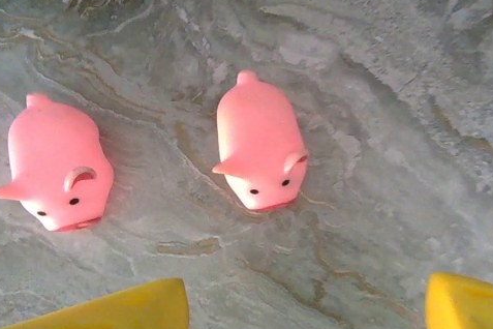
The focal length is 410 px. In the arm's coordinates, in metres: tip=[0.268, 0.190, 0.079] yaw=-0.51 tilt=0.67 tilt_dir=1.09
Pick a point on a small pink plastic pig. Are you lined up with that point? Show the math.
Small pink plastic pig: pixel (60, 167)
Going straight down, the gripper lands at: (309, 271)
Offset right in the picture: about -0.084 m
Offset up in the picture: about 0.038 m
Picture right, in the arm's axes = (cos(yaw), sin(yaw)) = (cos(-0.51), sin(-0.51)) = (0.873, -0.488)
Picture up, in the arm's axes = (-sin(yaw), cos(yaw)) = (0.488, 0.873)
Move = offset right * picture right + offset up * picture up = -0.084 * (0.873, -0.488) + 0.038 * (0.488, 0.873) = (-0.055, 0.074) m
Target = tip + move = (0.268, 0.190) + (-0.055, 0.074) = (0.213, 0.264) m
Length of the move = sqrt((-0.055)^2 + 0.074^2) = 0.092 m
Lined up (within 0.02 m)? 0.092 >= 0.02, so no
